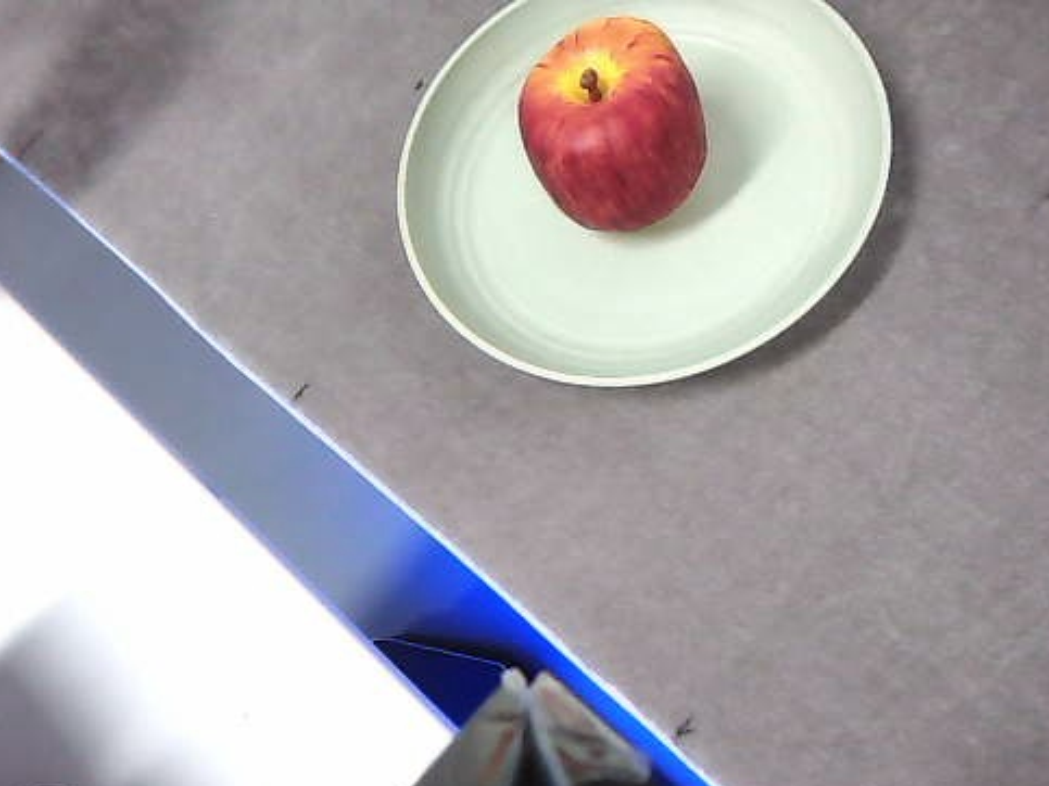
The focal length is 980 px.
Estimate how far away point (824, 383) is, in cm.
38.3
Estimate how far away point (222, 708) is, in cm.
39.7
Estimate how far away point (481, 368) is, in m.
0.419
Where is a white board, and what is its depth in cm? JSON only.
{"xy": [79, 587], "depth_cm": 42.8}
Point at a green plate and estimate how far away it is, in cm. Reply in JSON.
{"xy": [730, 283], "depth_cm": 39.7}
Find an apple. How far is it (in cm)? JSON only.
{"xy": [611, 120], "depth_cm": 35.8}
